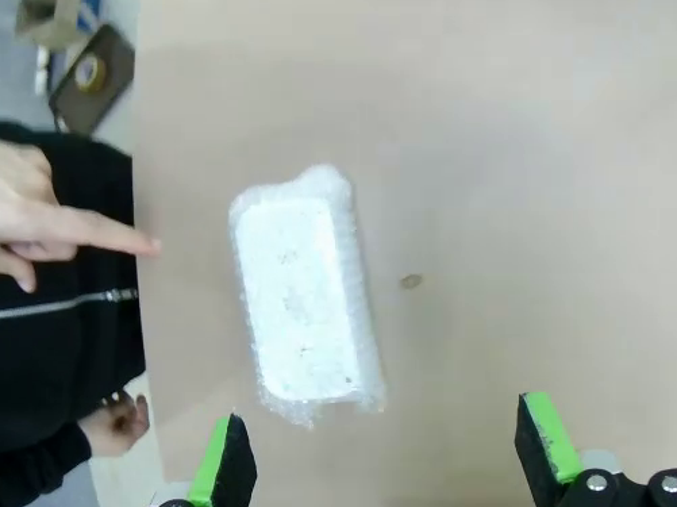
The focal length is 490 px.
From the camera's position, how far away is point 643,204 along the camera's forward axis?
30.5 centimetres

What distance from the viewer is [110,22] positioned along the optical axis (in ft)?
4.865

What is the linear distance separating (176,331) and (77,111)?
145.4cm

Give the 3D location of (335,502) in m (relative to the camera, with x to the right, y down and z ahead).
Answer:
(-0.004, 0.211, 0.379)

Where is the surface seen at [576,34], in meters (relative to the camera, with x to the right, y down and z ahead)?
(0.175, -0.166, 0.310)

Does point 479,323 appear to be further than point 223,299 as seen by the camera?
No

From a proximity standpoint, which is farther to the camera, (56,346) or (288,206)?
(56,346)

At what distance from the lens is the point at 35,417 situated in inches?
14.84

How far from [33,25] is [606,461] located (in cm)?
195.1

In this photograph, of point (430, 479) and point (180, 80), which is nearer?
point (430, 479)

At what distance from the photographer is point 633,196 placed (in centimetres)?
30.6

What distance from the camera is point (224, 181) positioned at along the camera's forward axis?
0.387m

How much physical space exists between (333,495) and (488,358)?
0.578 feet

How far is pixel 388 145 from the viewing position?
35.2 centimetres

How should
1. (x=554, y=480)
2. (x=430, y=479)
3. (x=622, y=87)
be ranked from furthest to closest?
(x=430, y=479) → (x=622, y=87) → (x=554, y=480)

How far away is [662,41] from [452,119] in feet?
0.606

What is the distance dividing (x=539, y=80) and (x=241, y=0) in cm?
25.3

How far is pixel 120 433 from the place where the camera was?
52.6cm

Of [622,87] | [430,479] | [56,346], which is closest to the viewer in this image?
[622,87]

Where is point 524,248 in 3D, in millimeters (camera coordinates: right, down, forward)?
(132, -5, 330)

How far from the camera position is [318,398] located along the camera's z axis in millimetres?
321

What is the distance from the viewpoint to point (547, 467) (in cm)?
10.0

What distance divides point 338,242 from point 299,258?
28 mm
